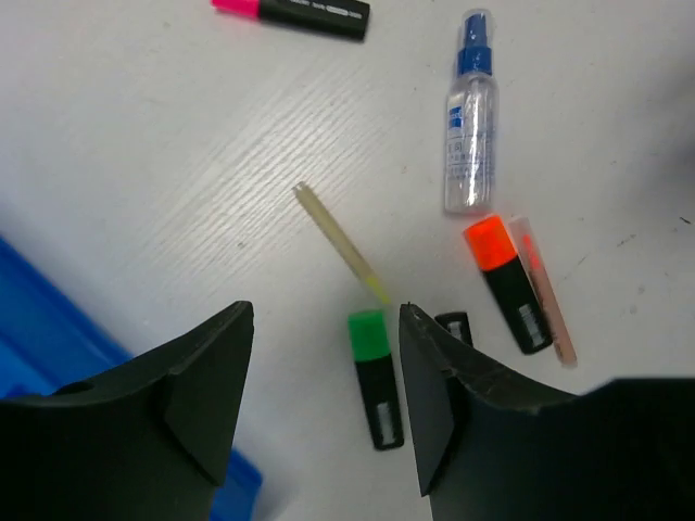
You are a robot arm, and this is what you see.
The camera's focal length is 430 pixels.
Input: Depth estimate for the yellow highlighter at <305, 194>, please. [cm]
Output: 29.7
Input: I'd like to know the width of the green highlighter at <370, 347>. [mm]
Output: 26
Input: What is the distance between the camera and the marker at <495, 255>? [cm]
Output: 29.7
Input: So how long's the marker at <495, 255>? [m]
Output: 0.105
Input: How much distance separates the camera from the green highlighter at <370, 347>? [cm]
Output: 30.1
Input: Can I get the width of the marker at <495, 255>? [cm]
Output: 2.6
